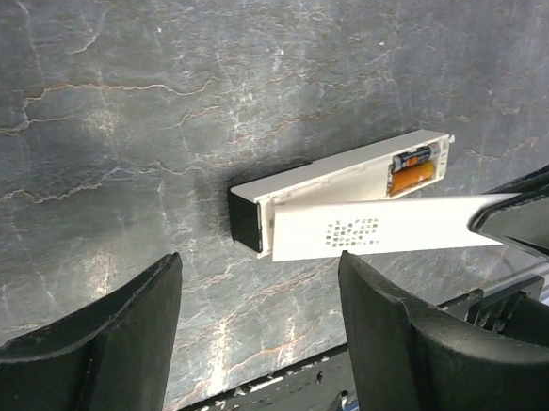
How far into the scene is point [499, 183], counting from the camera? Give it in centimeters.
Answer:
38.0 centimeters
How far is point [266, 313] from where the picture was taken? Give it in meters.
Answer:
0.228 meters
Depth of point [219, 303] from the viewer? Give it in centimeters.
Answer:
20.5 centimeters
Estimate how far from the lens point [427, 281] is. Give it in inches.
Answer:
13.6 inches
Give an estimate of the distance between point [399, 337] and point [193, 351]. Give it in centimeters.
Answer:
14.4 centimeters
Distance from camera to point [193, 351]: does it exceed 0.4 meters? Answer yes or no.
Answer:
no
